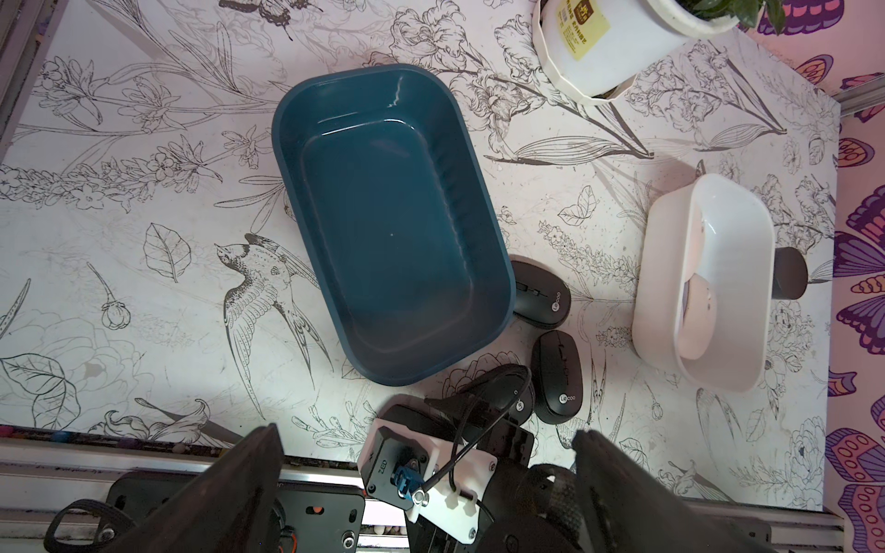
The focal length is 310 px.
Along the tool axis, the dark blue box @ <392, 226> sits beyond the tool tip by 24.5 centimetres.
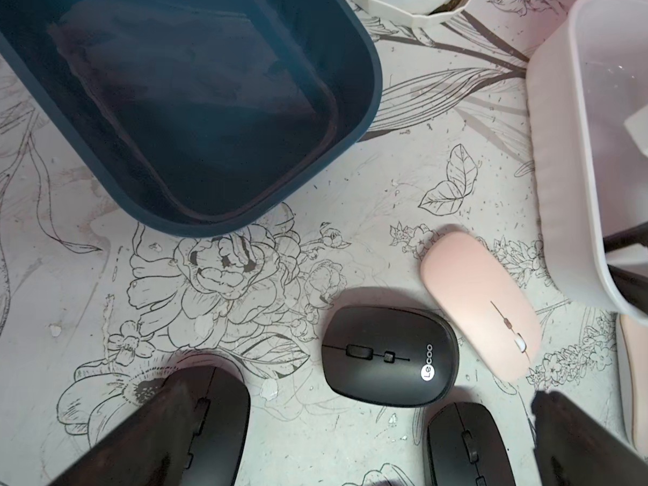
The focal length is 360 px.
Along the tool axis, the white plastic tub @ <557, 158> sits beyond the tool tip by 21.0 centimetres.
